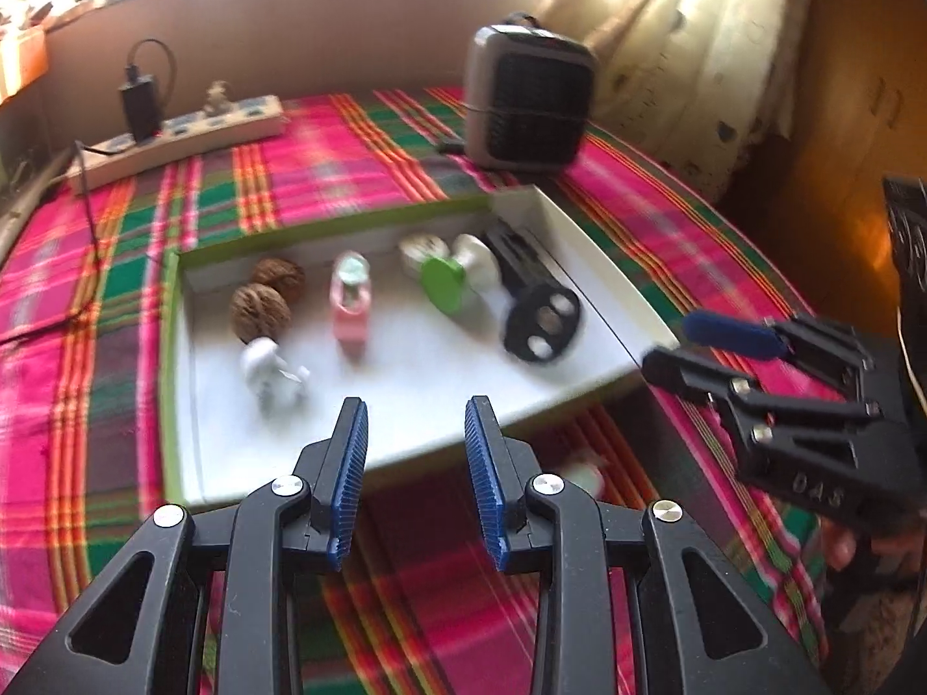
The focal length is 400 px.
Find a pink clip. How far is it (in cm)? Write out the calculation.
Pixel: (351, 277)
Edges: (329, 299), (370, 299)
Apparent size = 370 - 329 = 41 px
Actual size: about 2.0 cm
Depth = focal length * actual size / apparent size = 400 * 2.0 / 41 = 19.5 cm
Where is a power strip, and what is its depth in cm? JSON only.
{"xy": [257, 118], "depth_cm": 35.7}
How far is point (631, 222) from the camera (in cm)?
31.4
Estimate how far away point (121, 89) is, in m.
0.279
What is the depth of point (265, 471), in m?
0.154
